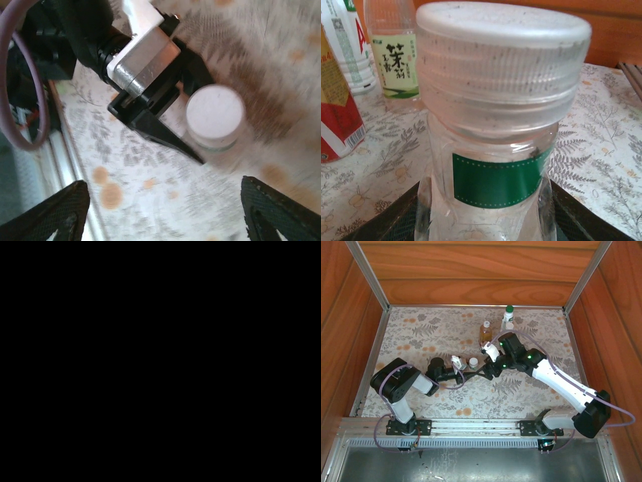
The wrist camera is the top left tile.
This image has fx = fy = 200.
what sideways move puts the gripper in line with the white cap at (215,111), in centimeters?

Probably 3.2 cm right.

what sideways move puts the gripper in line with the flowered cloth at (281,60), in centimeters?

Probably 18.4 cm right.

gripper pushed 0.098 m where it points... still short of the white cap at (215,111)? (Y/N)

N

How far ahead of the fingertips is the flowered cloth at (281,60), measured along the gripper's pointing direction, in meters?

The flowered cloth at (281,60) is 0.242 m ahead.

